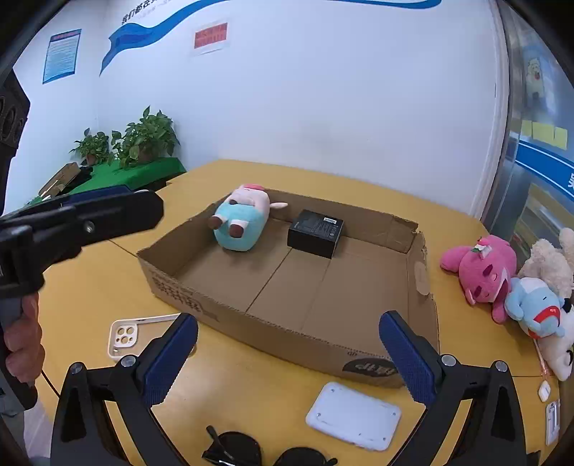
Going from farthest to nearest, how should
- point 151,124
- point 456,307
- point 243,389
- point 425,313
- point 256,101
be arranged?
point 151,124, point 256,101, point 456,307, point 425,313, point 243,389

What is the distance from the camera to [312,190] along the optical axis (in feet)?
2.443

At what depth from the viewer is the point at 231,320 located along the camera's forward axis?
253mm

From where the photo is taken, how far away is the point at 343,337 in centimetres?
29.5

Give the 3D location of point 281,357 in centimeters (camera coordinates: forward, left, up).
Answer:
(26.6, 0.8, -14.5)

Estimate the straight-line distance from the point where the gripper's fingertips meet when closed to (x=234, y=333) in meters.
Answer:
0.178

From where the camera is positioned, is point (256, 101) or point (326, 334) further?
point (256, 101)

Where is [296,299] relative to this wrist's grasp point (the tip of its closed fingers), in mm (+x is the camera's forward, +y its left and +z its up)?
(224, -13, -47)

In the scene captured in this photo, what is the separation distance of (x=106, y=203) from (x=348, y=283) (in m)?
0.378

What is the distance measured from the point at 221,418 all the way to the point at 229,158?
113.1cm

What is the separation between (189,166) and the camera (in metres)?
1.194

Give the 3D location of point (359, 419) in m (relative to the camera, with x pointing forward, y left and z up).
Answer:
(0.183, -0.081, -0.193)

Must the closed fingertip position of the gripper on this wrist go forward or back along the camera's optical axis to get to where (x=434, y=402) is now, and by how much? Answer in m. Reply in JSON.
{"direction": "back", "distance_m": 0.085}

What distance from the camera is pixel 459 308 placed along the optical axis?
33.8cm

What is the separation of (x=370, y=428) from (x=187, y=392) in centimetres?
22.7

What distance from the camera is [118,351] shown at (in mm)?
235

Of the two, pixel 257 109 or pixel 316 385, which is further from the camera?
pixel 257 109

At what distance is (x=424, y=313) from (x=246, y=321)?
0.252m

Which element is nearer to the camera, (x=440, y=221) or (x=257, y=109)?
(x=440, y=221)

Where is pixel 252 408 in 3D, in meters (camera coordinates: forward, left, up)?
(0.213, 0.043, -0.194)

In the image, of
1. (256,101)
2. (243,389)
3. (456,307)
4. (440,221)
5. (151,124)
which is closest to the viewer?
(243,389)

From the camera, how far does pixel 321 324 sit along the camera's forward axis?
31.5 centimetres

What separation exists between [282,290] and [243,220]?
0.455ft

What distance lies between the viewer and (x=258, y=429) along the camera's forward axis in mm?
190

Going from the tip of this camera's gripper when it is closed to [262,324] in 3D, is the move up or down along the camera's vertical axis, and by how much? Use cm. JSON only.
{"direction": "down", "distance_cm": 4.6}

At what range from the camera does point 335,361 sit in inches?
8.56

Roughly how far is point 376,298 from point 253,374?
9.50 inches
